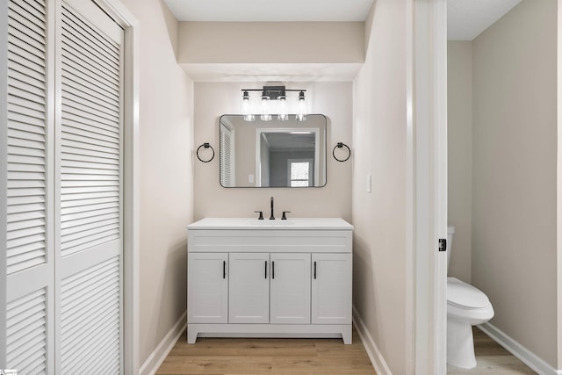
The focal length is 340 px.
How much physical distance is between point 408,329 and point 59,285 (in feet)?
4.97

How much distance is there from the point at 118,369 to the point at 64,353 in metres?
0.53

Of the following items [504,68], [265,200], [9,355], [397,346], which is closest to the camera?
[9,355]

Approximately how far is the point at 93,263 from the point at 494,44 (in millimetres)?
3036

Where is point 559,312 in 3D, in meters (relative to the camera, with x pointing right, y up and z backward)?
(1.62, -0.72, -1.96)

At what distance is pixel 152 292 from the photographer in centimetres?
211

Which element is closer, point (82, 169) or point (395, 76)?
point (82, 169)

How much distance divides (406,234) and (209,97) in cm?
213

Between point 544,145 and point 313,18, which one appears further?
point 313,18

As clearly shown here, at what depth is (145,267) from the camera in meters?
1.99

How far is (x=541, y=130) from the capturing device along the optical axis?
6.88 ft

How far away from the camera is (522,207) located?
89.2 inches

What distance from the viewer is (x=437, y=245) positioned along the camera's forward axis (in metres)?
1.53

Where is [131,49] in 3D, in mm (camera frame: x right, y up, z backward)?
(-794, 731, -1788)

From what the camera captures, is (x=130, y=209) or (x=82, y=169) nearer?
(x=82, y=169)

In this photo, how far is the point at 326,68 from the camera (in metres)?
2.65

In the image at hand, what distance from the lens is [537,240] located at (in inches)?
83.7

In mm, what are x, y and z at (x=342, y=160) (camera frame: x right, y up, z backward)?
(548, 245, -3031)

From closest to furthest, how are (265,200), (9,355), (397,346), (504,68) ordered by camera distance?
(9,355) → (397,346) → (504,68) → (265,200)

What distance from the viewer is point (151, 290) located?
2.10 m

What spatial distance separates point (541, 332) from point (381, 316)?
38.6 inches

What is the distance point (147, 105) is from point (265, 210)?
1.42m

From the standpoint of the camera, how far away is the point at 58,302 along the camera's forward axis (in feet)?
4.22
